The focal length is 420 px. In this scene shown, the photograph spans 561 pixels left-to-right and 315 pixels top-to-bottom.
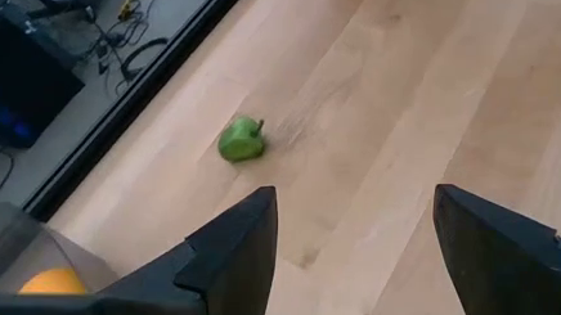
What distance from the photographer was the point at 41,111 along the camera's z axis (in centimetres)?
235.4

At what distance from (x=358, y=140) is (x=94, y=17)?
2.967m

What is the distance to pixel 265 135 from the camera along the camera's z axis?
0.336 meters

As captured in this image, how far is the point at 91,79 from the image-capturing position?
237.9cm

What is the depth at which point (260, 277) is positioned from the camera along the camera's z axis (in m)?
0.094

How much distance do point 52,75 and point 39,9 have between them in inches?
23.85

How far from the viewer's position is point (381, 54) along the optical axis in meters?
0.331

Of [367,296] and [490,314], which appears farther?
[367,296]

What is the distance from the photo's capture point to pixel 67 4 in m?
2.675

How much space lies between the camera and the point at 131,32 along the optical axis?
2493 millimetres

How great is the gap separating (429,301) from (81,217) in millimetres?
293

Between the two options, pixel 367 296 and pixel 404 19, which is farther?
pixel 404 19

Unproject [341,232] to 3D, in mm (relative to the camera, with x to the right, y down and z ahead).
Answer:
(39, 47, 263)

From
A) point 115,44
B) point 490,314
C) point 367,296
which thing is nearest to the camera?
point 490,314

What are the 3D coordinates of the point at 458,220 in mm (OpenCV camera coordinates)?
(39, 14, 88)

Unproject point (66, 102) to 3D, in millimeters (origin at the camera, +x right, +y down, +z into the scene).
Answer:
(-1202, -315, 2434)

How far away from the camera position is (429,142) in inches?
10.62

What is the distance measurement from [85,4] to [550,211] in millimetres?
3065

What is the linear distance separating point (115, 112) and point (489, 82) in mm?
342

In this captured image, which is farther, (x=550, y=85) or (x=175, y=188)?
(x=175, y=188)

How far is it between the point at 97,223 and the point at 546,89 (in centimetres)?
35.5

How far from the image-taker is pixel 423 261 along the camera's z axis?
231 millimetres

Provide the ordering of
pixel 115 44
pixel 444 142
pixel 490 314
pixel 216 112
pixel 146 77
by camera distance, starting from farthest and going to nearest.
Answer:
1. pixel 115 44
2. pixel 146 77
3. pixel 216 112
4. pixel 444 142
5. pixel 490 314
